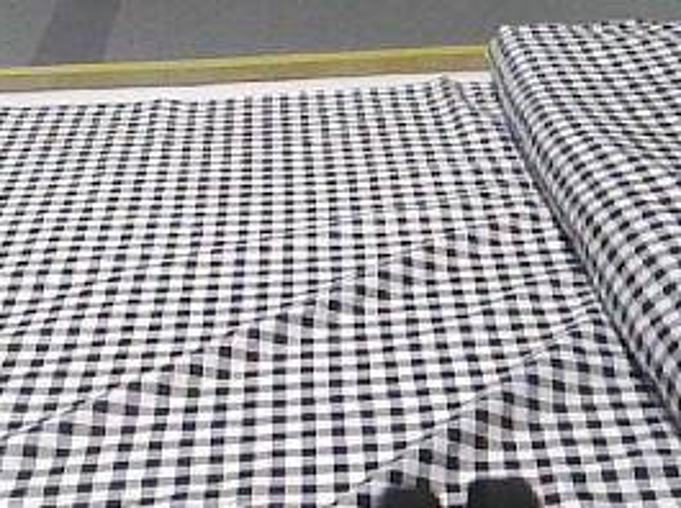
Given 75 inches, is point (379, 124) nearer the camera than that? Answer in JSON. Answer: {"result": true}
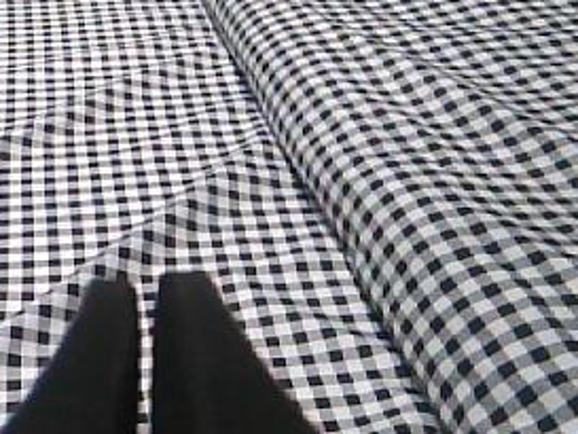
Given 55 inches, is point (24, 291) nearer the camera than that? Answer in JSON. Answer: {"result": true}
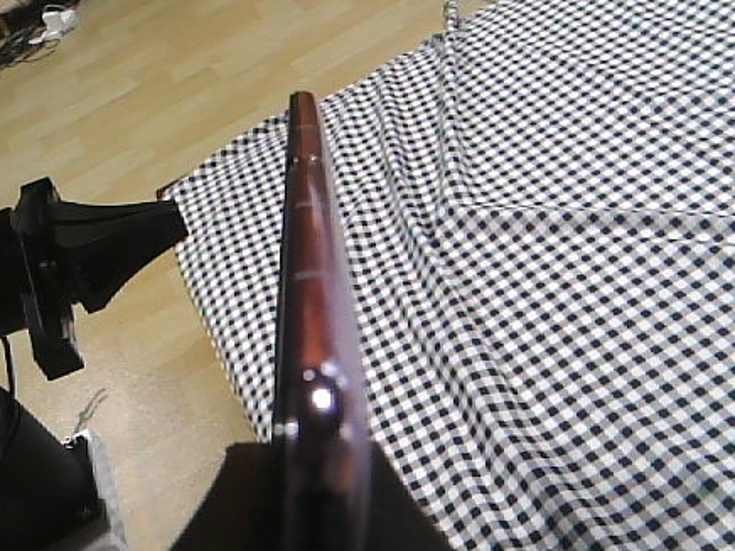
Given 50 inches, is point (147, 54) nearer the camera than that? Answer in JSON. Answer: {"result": false}
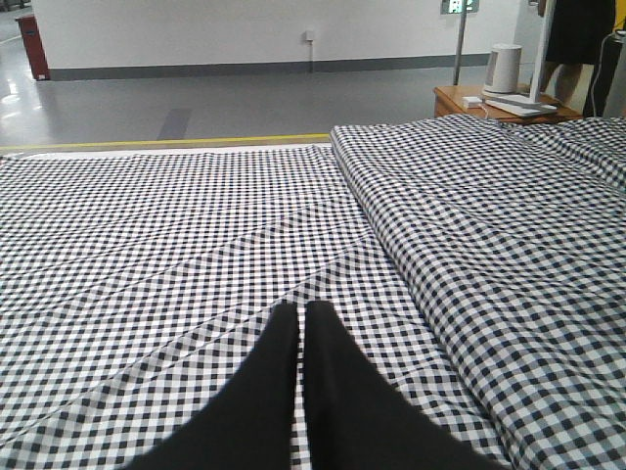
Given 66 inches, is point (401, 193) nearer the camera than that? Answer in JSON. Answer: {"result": true}
